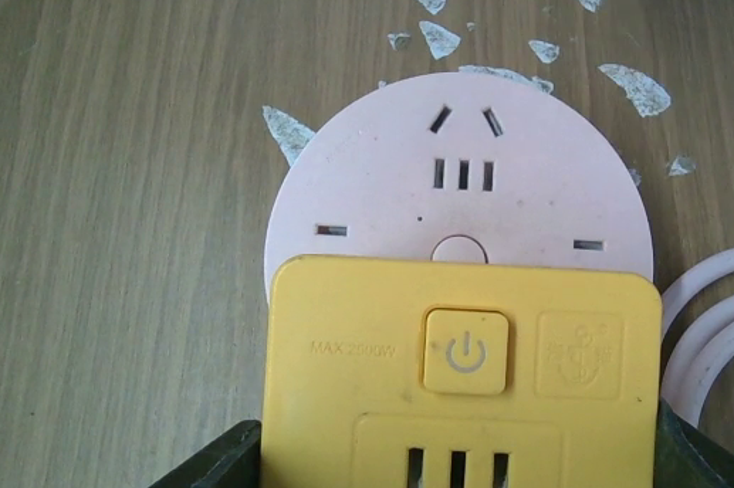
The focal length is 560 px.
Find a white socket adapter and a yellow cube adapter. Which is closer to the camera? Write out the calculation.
White socket adapter: at (443, 168), depth ~ 14.3 cm
Yellow cube adapter: at (459, 413), depth ~ 8.2 cm
Compare the depths: 8.2 < 14.3
Closer to the camera: yellow cube adapter
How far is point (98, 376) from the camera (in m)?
0.174
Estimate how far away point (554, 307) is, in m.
0.083
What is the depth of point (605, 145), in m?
0.143
